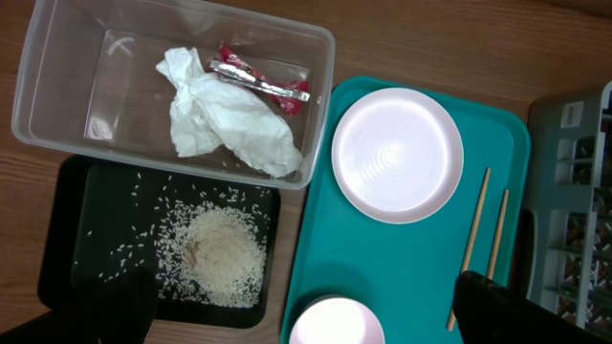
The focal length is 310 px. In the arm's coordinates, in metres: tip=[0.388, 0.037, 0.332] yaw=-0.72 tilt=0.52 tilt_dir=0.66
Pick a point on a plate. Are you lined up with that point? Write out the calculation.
Plate: at (396, 144)
Going straight down, the gripper lands at: (280, 210)
Gap right in the picture: about 0.163 m
Gap up in the picture: about 0.095 m
Picture right, in the arm's axes = (cos(yaw), sin(yaw)) = (cos(-0.72), sin(-0.72)) = (0.752, -0.659)
Picture up, in the arm's axes = (-sin(yaw), cos(yaw)) = (0.659, 0.752)
Move = gap right * picture right + gap up * picture up = 0.163 * (0.752, -0.659) + 0.095 * (0.659, 0.752) = (0.185, -0.036) m
New position = tip + move = (0.388, 0.037) + (0.185, -0.036) = (0.573, 0.001) m
Length of the move = sqrt(0.185^2 + (-0.036)^2) = 0.188 m
Lined up (within 0.02 m)? 0.188 >= 0.02, so no
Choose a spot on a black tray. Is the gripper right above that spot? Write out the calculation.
Black tray: at (67, 277)
Going straight down, the gripper lands at: (280, 210)
Gap right in the picture: about -0.275 m
Gap up in the picture: about -0.087 m
Picture right, in the arm's axes = (cos(yaw), sin(yaw)) = (cos(-0.72), sin(-0.72)) = (0.752, -0.659)
Picture up, in the arm's axes = (-sin(yaw), cos(yaw)) = (0.659, 0.752)
Move = gap right * picture right + gap up * picture up = -0.275 * (0.752, -0.659) + (-0.087) * (0.659, 0.752) = (-0.264, 0.116) m
New position = tip + move = (0.388, 0.037) + (-0.264, 0.116) = (0.124, 0.153) m
Length of the move = sqrt((-0.264)^2 + 0.116^2) = 0.288 m
Lined up (within 0.02 m)? 0.288 >= 0.02, so no
